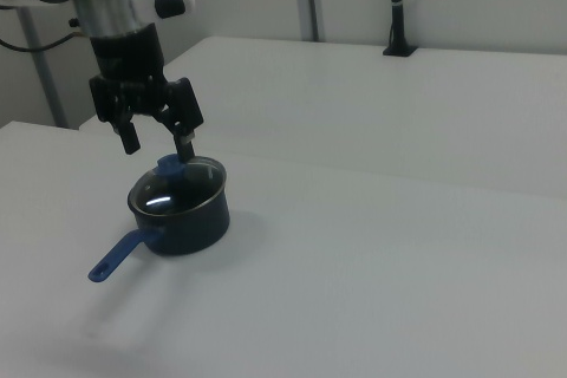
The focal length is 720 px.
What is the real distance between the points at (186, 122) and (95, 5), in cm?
16.0
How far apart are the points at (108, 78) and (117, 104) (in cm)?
5.2
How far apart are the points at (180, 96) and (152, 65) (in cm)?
4.7
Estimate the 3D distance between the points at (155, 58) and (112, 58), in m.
0.05
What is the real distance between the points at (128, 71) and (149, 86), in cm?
3.3
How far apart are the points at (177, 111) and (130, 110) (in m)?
0.08
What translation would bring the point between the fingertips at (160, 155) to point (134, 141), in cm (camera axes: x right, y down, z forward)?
-3.7, -1.9, 1.8
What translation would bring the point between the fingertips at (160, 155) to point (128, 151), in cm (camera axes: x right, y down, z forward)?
-4.3, -0.5, 1.3
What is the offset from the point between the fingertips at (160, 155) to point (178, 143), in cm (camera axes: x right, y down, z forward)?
3.2, -1.1, -4.7
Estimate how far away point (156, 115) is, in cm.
84.2
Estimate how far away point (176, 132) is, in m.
0.85
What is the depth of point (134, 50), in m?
0.80
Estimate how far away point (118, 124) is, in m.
0.90
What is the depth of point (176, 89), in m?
0.81
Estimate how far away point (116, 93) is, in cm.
87.0
